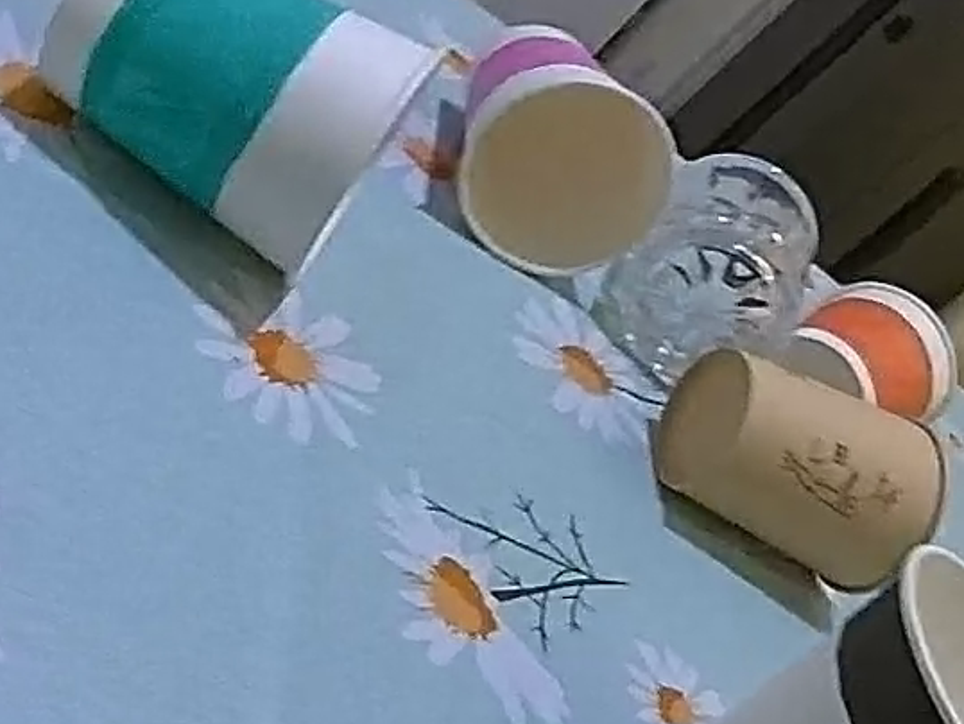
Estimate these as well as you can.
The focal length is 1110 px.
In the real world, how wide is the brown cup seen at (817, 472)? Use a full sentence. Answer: The width of the brown cup seen at (817, 472) is 2.2 inches.
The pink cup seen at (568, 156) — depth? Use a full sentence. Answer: The distance from the camera to the pink cup seen at (568, 156) is 14.5 inches.
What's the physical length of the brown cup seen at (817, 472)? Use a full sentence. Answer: Based on the photo, the length of the brown cup seen at (817, 472) is estimated at 4.1 inches.
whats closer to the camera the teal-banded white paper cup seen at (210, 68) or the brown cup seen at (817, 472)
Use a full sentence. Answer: Looking at the teal-banded white paper cup seen at (210, 68) and the brown cup seen at (817, 472), the camera sits closer to the teal-banded white paper cup.
